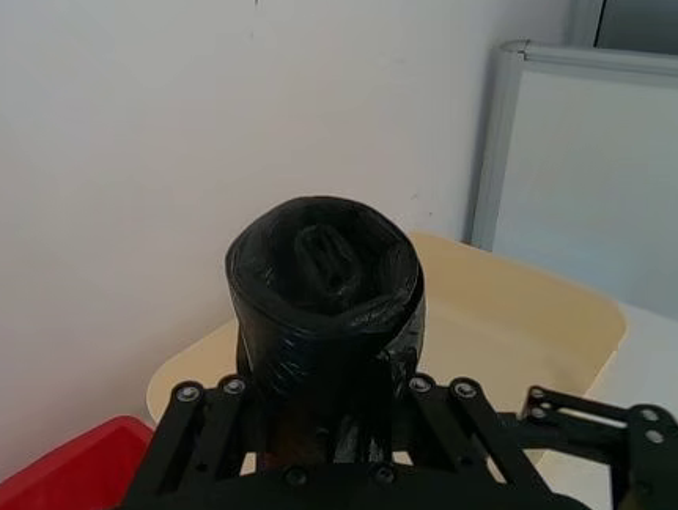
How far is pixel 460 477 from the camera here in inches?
4.48

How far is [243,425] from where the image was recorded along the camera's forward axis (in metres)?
0.148

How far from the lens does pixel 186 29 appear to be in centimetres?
41.8

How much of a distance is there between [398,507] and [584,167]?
77.4 cm

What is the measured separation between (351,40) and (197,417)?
47.9 centimetres

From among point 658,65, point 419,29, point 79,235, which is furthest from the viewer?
point 658,65

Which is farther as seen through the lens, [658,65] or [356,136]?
[658,65]

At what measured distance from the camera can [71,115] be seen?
1.224 ft

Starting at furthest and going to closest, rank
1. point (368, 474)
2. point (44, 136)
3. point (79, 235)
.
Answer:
point (79, 235) > point (44, 136) > point (368, 474)

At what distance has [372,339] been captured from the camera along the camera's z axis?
13.3 cm

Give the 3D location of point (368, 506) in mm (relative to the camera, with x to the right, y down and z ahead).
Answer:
(5, 44, 107)

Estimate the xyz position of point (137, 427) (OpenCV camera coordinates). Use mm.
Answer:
(-138, 118, 414)

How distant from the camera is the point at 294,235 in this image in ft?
0.486

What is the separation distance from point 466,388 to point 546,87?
72.1cm

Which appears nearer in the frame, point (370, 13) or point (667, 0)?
point (370, 13)

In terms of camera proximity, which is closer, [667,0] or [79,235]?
[79,235]

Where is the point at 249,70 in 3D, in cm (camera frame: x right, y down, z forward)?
(-6.9, -14.2, 47.8)

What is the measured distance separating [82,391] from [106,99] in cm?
21.4

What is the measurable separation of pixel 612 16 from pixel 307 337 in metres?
1.068

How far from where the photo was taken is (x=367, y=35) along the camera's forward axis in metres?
0.578

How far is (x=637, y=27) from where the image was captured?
1.003 metres

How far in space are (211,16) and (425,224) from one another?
455 millimetres

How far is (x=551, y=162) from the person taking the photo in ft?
2.699
